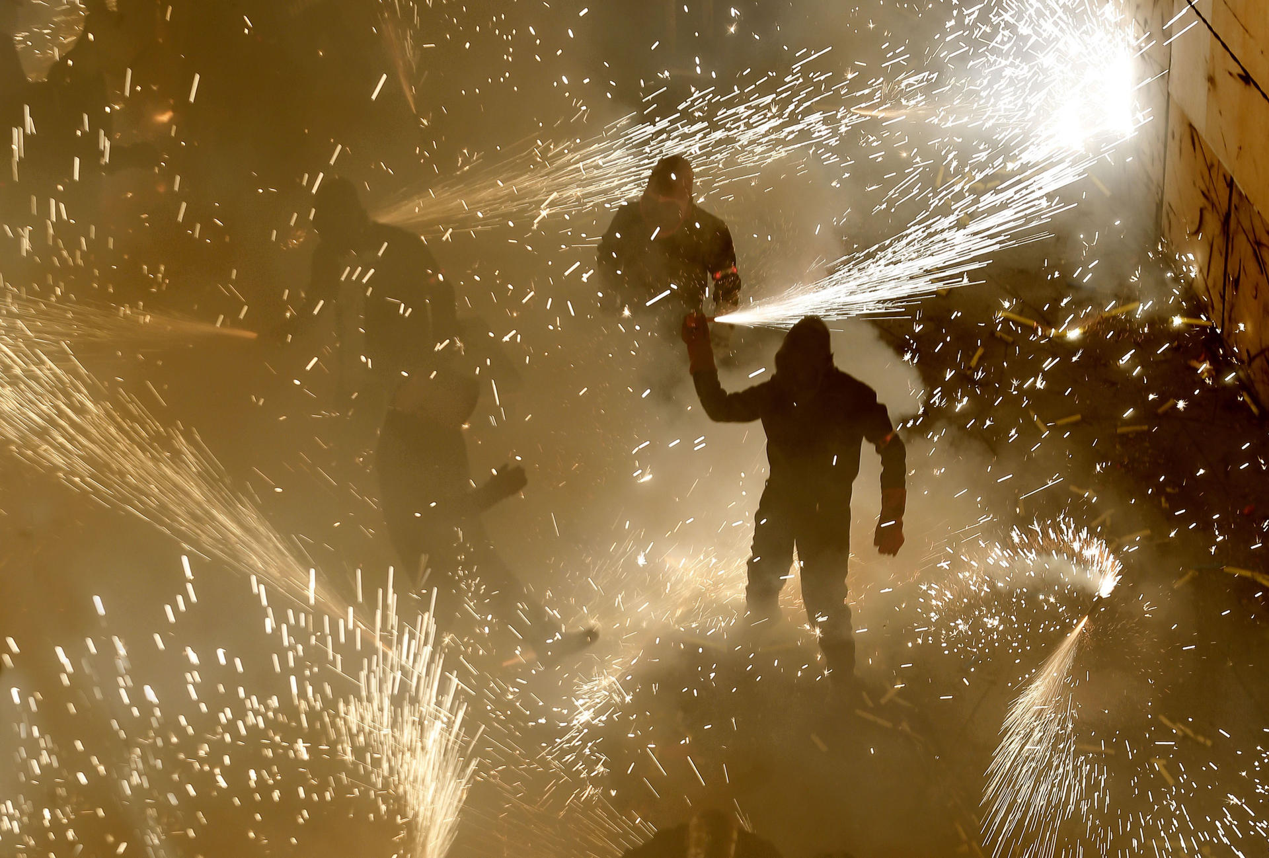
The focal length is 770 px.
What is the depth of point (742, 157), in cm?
366.0
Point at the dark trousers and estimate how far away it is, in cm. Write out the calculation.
Pixel: (813, 562)
Endpoints: (783, 489), (844, 677)
Apparent span = √((844 − 783)² + (677 − 489)²) = 198 px
Actual span ≈ 91.2 cm
Distance = focal length × actual span / apparent span = 770 × 91.2 / 198 = 354.7 cm
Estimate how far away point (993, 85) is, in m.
3.66
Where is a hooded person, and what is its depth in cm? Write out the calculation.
Pixel: (807, 475)
Endpoints: (790, 330), (848, 685)
Apparent span = √((848 − 790)² + (685 − 330)²) = 360 px
Actual span ≈ 166.9 cm
Distance = focal length × actual span / apparent span = 770 × 166.9 / 360 = 357.0 cm
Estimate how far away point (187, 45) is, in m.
3.67
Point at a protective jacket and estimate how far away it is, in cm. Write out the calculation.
Pixel: (811, 430)
Endpoints: (697, 392), (905, 463)
Apparent span = √((905 − 697)² + (463 − 392)²) = 220 px
Actual span ≈ 101.9 cm
Distance = focal length × actual span / apparent span = 770 × 101.9 / 220 = 356.6 cm
